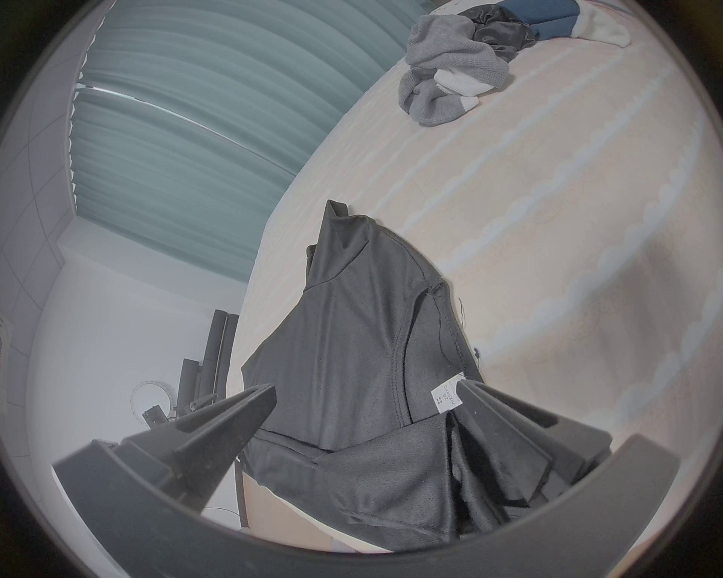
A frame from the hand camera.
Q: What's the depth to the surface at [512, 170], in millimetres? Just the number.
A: 133
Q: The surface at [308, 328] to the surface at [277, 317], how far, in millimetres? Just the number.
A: 186
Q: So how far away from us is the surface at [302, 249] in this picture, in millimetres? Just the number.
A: 449
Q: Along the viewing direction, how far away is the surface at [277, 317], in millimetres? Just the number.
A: 443
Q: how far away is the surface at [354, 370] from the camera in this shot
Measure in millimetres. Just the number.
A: 200
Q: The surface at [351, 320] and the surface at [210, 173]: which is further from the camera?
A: surface at [210, 173]
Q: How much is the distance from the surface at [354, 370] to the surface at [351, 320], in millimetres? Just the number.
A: 60
